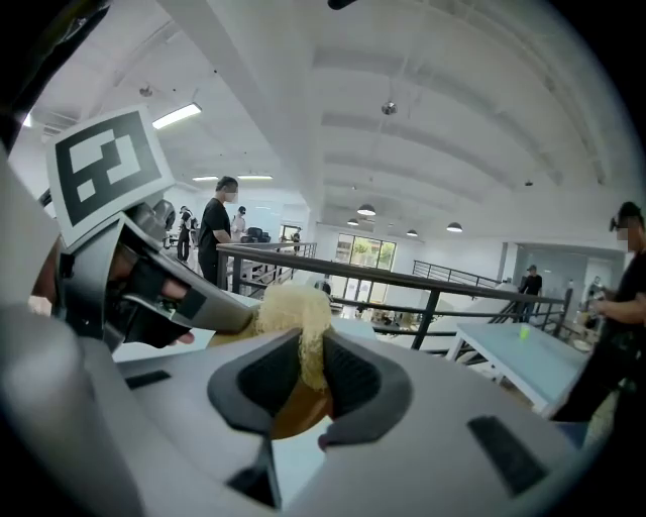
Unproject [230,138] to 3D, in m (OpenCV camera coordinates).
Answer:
(-2.179, -3.115, 3.077)

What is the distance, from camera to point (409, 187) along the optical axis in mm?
4247

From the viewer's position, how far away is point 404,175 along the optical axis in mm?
3753

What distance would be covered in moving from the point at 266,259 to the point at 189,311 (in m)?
0.904

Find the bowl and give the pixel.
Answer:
[298, 410]

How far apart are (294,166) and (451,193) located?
16.657 feet

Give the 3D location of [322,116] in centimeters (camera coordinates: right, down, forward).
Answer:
(15.9, -280.3, 237.6)

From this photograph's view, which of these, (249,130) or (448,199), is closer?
(249,130)

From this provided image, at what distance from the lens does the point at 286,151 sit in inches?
65.23

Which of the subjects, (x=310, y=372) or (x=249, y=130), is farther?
(x=249, y=130)

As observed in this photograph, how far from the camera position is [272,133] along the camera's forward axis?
1.302 meters

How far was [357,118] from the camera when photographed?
89.34 inches

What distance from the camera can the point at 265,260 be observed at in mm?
960

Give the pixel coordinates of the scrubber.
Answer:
(294, 309)

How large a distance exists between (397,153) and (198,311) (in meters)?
4.400

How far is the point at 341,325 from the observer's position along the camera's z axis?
0.702 metres

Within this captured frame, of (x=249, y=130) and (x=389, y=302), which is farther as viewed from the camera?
(x=389, y=302)

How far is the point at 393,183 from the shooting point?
4306 mm

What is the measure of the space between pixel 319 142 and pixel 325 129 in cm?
47.8
